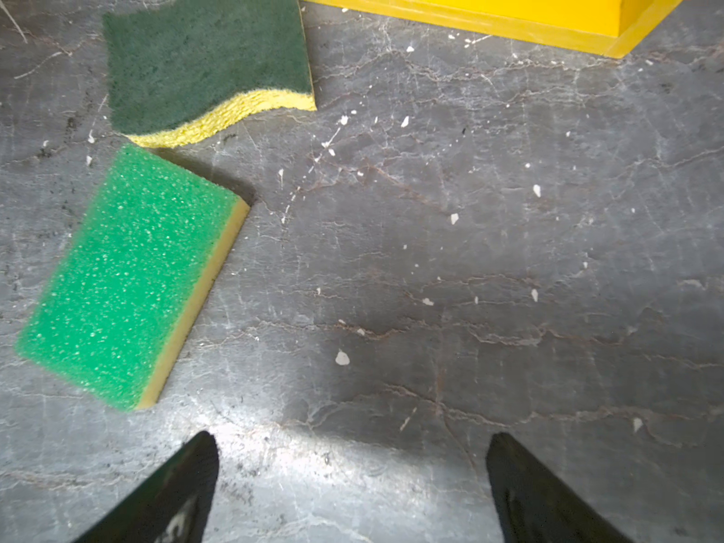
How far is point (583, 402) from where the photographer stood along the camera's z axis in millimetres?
165

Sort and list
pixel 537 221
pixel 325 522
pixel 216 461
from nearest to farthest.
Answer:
pixel 216 461, pixel 325 522, pixel 537 221

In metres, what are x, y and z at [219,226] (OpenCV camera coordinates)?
(-0.075, -0.022, 0.157)

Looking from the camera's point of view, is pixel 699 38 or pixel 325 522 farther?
pixel 699 38

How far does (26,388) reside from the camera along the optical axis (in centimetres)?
16.4

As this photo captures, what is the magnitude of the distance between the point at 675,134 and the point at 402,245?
17.3 cm

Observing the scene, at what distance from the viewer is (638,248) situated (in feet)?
0.575

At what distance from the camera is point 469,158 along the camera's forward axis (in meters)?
0.181

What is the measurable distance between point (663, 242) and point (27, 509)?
0.373 metres

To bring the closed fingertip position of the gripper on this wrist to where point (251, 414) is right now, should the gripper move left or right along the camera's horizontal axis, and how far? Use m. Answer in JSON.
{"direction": "left", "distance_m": 0.056}

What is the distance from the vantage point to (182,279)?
15.2 centimetres

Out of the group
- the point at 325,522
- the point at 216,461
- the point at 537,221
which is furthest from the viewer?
the point at 537,221

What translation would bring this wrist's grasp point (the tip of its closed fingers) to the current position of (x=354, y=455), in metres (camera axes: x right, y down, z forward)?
(0.000, 0.041, 0.066)

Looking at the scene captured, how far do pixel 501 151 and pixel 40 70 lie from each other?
293mm

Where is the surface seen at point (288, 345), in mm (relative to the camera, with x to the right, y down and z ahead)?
(-41, 39, 167)

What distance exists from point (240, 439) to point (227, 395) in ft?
0.075

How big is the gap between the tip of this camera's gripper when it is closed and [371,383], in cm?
7.2

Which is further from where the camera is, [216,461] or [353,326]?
[353,326]

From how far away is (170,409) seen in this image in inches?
6.42

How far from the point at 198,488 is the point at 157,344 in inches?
3.87

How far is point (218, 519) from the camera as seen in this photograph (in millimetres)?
156

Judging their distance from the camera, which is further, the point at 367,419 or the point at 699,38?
the point at 699,38

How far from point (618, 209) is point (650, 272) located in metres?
0.036

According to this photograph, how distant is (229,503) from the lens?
157 millimetres

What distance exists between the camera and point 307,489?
158 mm

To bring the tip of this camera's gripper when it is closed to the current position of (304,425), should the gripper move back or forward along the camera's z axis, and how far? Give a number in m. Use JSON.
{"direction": "forward", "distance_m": 0.068}

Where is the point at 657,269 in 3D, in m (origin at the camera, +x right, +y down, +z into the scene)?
(0.164, -0.001, 0.174)
